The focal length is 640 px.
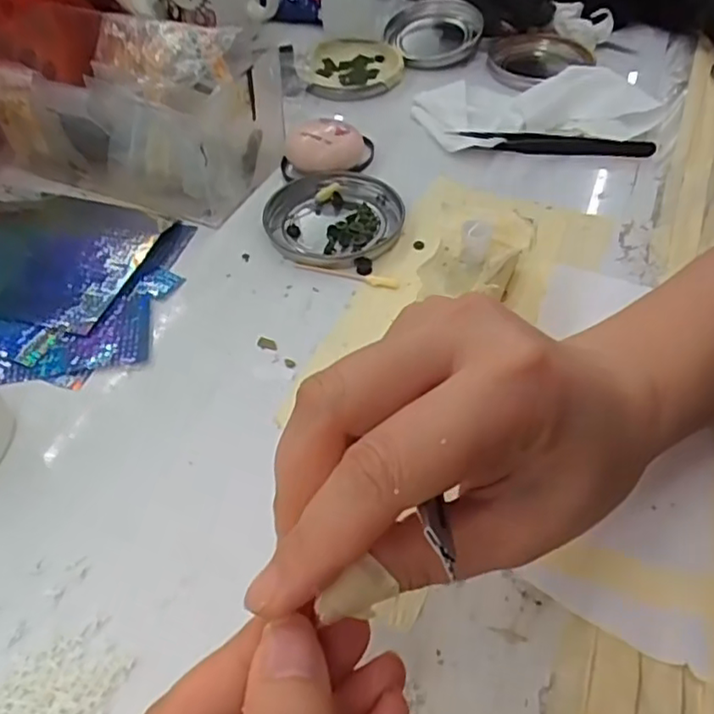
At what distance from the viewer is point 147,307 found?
13.10 inches

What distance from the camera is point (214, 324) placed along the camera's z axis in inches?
12.82

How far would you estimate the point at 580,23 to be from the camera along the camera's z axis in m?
0.51

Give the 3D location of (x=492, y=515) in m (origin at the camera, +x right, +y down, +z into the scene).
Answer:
(0.035, 0.041, 0.167)

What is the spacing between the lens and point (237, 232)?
0.37 meters

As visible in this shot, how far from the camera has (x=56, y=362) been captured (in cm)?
30.8

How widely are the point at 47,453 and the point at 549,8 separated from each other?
48.0 cm

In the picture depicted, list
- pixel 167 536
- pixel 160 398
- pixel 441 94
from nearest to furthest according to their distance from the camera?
1. pixel 167 536
2. pixel 160 398
3. pixel 441 94

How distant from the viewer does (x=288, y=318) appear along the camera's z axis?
1.070ft

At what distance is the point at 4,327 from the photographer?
1.050ft

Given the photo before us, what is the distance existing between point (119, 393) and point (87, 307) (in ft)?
0.19

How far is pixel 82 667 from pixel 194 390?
123 mm

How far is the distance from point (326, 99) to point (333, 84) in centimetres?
2.7

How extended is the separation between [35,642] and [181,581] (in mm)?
52

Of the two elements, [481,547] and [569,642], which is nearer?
[481,547]

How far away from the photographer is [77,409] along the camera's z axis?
11.47 inches

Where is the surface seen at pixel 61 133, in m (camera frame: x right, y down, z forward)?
(-0.174, -0.131, 0.377)

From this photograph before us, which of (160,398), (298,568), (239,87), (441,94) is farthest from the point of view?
(441,94)

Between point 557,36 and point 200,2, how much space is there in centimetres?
28.1

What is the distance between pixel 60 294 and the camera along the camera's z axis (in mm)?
334

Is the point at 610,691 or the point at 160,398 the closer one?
the point at 610,691

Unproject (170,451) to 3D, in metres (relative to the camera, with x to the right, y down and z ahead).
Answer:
(-0.080, 0.041, 0.277)

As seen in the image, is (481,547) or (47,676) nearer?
(481,547)
